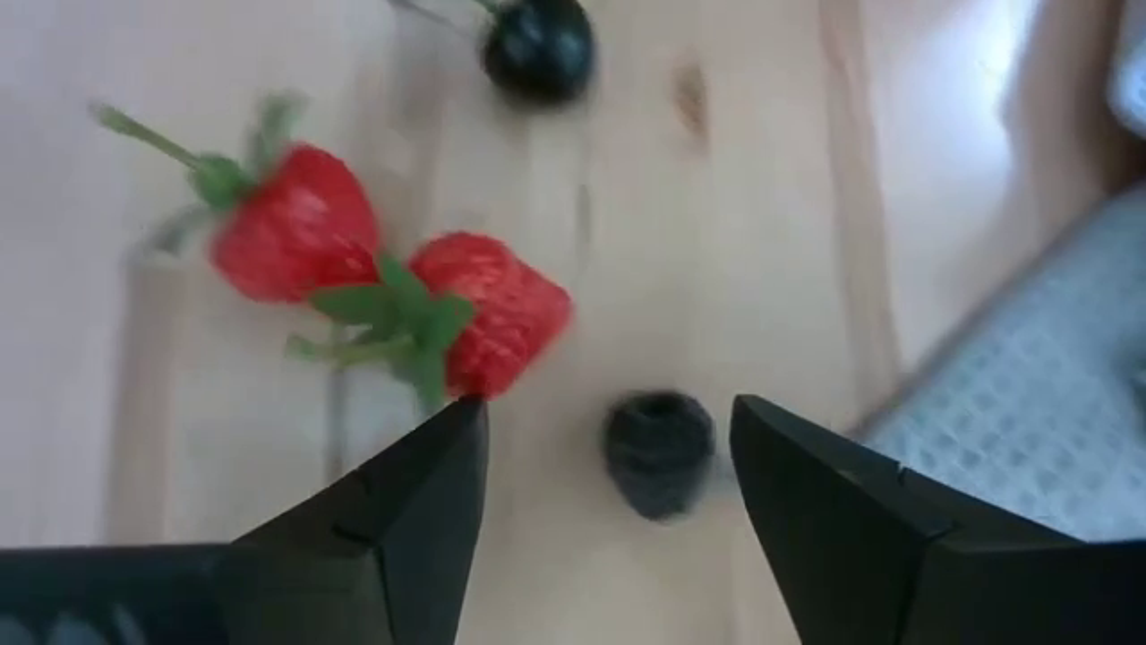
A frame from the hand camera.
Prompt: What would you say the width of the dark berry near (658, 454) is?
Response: 2.3 centimeters

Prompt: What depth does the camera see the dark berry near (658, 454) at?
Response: 11.6 centimeters

